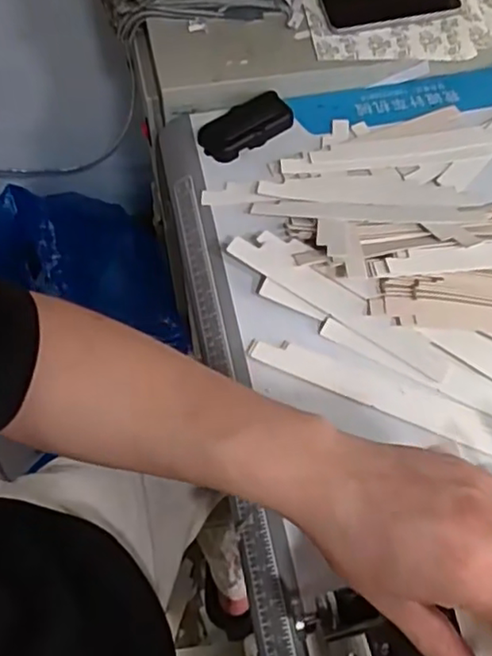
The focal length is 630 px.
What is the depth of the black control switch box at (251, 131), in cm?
71.9
